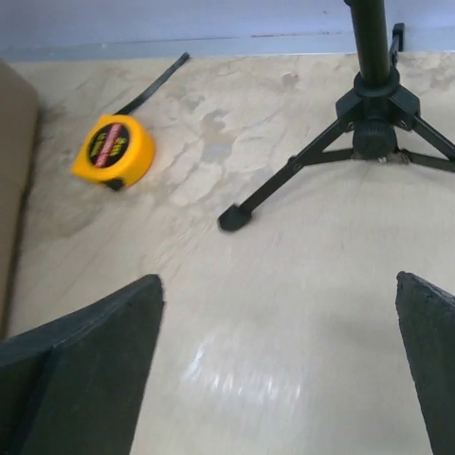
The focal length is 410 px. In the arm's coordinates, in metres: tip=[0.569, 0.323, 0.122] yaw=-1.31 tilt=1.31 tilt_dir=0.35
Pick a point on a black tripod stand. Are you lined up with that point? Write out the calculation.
Black tripod stand: pixel (380, 106)
Spot straight below the gripper: (330, 356)
Error right in the image ≈ 0.047 m
Error up in the image ≈ 0.106 m
Image right, in the arm's axes = (cos(yaw), sin(yaw)) = (cos(-1.31), sin(-1.31)) = (0.258, -0.966)
Image up, in the arm's axes = (-sin(yaw), cos(yaw)) = (0.966, 0.258)
Move = error right · image right + error up · image up = 0.047 · (0.258, -0.966) + 0.106 · (0.966, 0.258) = (0.115, -0.018) m
Target = tip + move = (0.569, 0.323) + (0.115, -0.018) = (0.684, 0.305) m
Distance to move = √(0.115² + (-0.018)²) = 0.116 m
Lined up (within 0.02 m)? 0.116 ≥ 0.02, so no
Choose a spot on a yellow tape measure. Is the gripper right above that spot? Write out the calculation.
Yellow tape measure: pixel (112, 163)
Spot straight below the gripper: (330, 356)
Error right in the image ≈ -0.148 m
Error up in the image ≈ 0.141 m
Image right, in the arm's axes = (cos(yaw), sin(yaw)) = (cos(-1.31), sin(-1.31)) = (0.258, -0.966)
Image up, in the arm's axes = (-sin(yaw), cos(yaw)) = (0.966, 0.258)
Move = error right · image right + error up · image up = -0.148 · (0.258, -0.966) + 0.141 · (0.966, 0.258) = (0.098, 0.179) m
Target = tip + move = (0.569, 0.323) + (0.098, 0.179) = (0.667, 0.502) m
Distance to move = √(0.098² + 0.179²) = 0.204 m
Lined up (within 0.02 m)? 0.204 ≥ 0.02, so no
